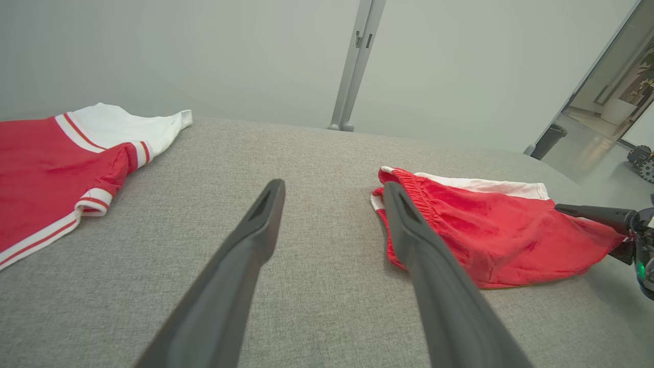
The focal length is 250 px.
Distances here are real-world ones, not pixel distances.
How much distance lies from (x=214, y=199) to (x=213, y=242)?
0.049 m

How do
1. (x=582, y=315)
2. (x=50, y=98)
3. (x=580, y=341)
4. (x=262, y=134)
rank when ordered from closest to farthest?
(x=580, y=341)
(x=582, y=315)
(x=262, y=134)
(x=50, y=98)

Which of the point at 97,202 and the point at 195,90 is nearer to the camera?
the point at 97,202

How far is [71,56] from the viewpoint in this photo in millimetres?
475

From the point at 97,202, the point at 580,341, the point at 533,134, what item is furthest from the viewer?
the point at 533,134

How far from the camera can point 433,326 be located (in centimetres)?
6.2

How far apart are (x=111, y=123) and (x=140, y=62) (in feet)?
1.063

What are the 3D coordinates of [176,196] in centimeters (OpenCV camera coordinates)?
(-13.7, 1.8, 22.6)

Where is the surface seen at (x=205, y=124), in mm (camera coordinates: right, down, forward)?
(-170, -73, 350)

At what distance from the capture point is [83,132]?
257 mm

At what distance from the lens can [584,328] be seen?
21.8 cm

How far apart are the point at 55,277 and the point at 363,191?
0.871 ft

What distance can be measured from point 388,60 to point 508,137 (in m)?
0.668

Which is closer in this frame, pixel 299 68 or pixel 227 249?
pixel 227 249

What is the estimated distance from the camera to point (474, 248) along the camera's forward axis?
0.193m

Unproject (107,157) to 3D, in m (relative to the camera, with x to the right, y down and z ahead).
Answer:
(-0.191, -0.016, 0.211)

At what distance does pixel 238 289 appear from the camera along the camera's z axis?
0.210 feet

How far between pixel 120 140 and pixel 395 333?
327 millimetres

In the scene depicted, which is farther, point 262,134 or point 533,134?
point 533,134

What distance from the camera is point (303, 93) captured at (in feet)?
2.174

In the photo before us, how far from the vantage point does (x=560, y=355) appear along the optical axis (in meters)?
0.193

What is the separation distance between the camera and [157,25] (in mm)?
489

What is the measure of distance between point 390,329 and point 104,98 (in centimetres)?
70.9
